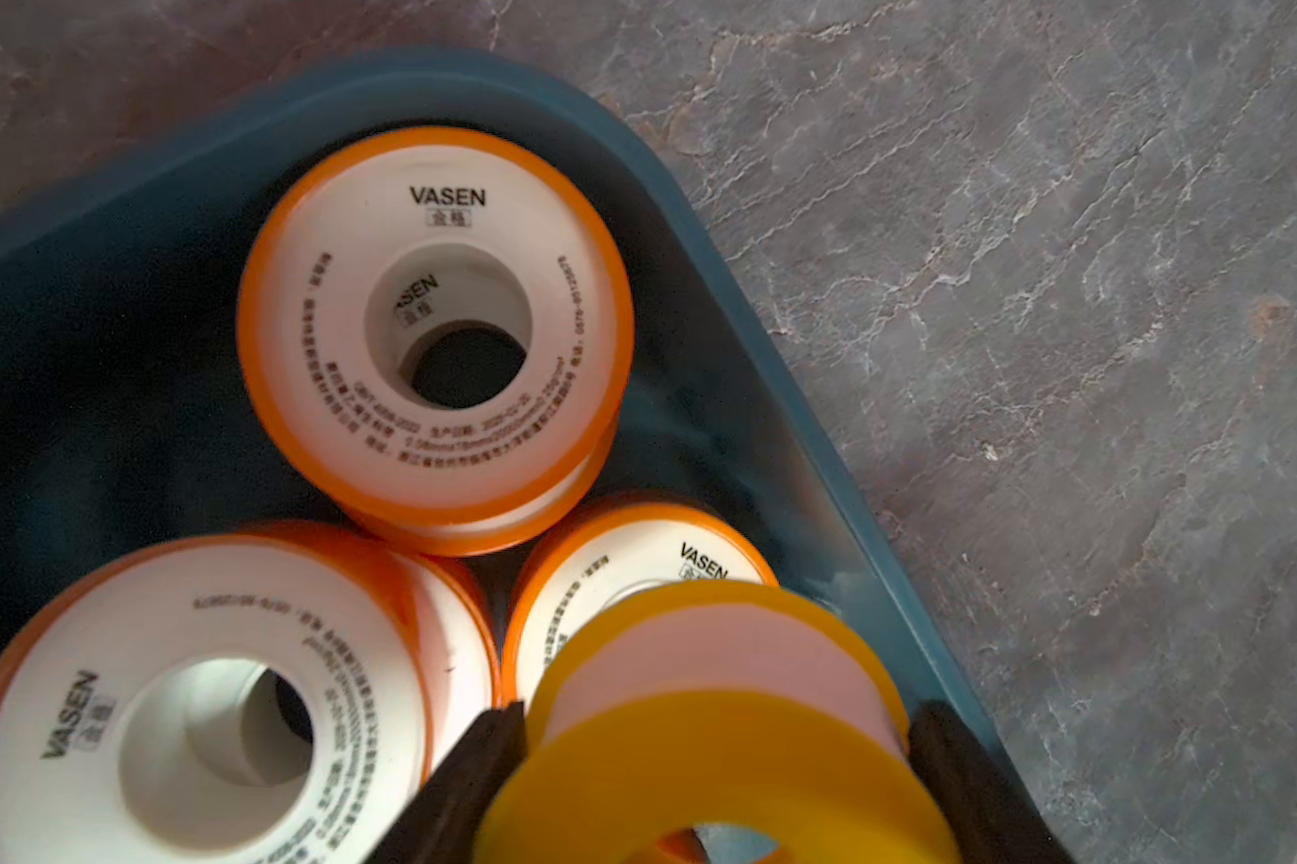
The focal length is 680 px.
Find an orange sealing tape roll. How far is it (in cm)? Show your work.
Position in the image: (431, 247)
Edges: (313, 481), (574, 188)
Size in pixels = √((574 - 313)² + (481 - 188)²) = 392 px
Actual size ≈ 7.0 cm
Depth = focal length · actual size / size in pixels = 680 · 7.0 / 392 = 12.1 cm
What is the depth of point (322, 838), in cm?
11.9
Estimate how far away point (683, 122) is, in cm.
19.8
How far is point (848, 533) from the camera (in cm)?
13.3
